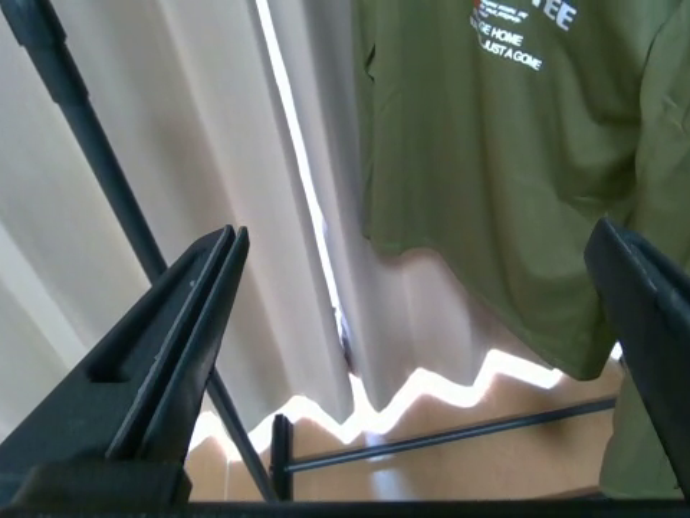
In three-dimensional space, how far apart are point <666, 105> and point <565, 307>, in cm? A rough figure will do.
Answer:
23 centimeters.
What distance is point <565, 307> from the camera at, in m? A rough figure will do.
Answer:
0.46 meters.
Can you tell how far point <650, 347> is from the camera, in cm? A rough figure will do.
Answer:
12 centimeters.
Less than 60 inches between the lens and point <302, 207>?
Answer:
Yep.
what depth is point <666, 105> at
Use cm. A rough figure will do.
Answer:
28 centimeters.
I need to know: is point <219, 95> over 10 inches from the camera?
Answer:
Yep.
